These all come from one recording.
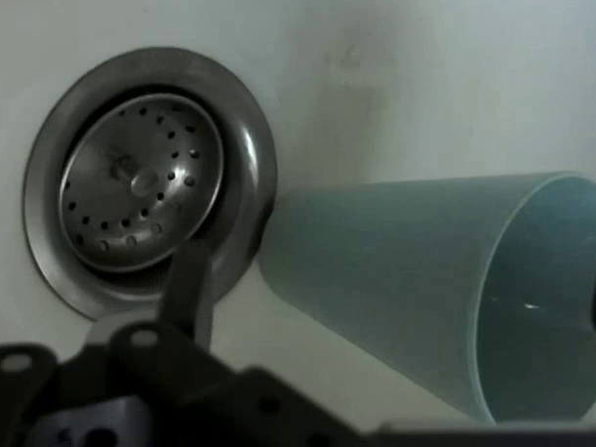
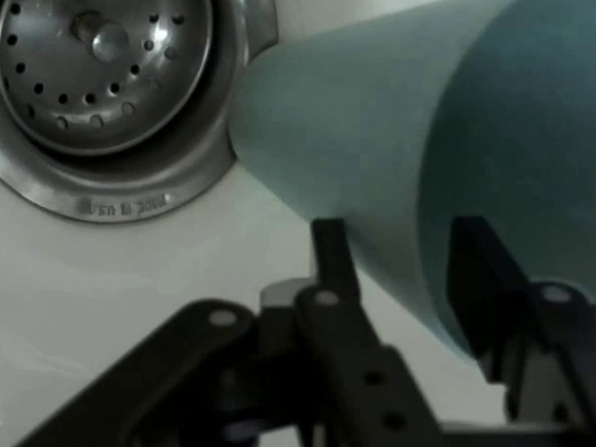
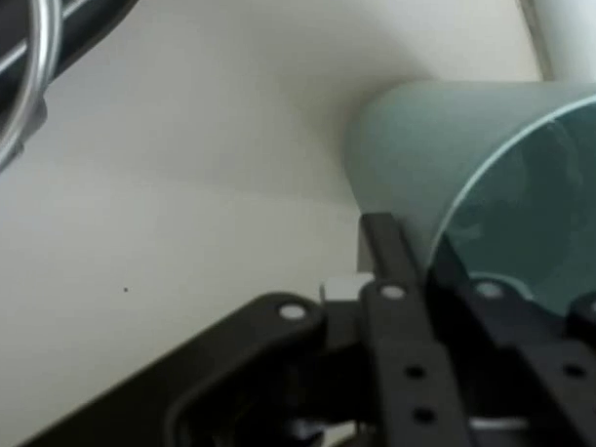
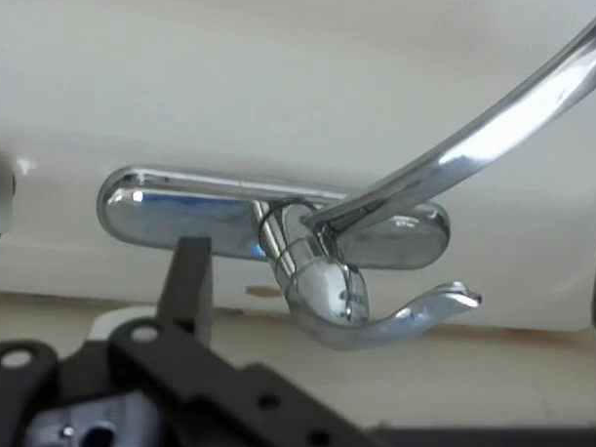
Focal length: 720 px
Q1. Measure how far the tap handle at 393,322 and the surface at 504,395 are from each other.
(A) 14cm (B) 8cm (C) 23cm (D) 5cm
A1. C

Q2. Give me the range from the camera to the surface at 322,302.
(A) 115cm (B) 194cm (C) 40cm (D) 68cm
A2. C

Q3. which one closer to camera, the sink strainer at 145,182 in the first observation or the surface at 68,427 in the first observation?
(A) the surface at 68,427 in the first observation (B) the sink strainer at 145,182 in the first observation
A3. A

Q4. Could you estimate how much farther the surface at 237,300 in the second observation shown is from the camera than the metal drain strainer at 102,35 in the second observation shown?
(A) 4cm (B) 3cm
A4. A

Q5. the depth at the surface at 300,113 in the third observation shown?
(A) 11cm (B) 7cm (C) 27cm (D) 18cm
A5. C

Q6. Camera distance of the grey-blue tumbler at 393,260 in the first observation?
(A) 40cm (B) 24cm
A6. B

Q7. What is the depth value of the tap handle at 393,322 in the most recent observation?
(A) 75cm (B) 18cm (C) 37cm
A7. C

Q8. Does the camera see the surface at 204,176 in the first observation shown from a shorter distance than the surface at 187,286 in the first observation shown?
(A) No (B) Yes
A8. A

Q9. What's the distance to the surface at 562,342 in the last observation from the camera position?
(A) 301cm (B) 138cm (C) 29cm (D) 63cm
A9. D

